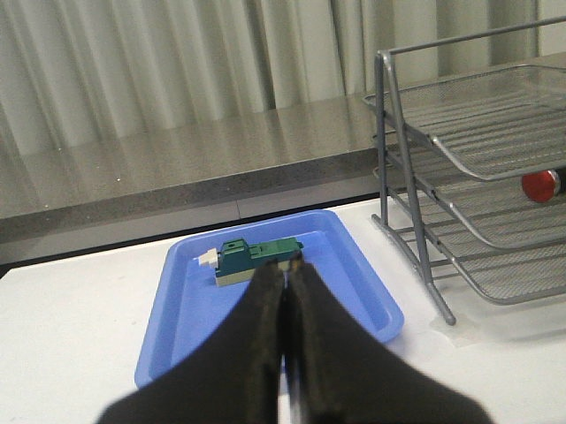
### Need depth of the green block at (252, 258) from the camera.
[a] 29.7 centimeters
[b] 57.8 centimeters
[b] 57.8 centimeters

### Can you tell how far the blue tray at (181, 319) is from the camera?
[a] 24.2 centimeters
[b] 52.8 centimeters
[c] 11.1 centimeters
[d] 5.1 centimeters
[b] 52.8 centimeters

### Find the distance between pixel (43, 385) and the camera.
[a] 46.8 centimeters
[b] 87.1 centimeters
[a] 46.8 centimeters

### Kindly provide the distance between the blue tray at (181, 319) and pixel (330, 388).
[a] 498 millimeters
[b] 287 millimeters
[a] 498 millimeters

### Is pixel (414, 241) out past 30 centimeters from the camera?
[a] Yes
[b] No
[a] Yes

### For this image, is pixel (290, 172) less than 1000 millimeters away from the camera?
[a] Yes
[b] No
[a] Yes

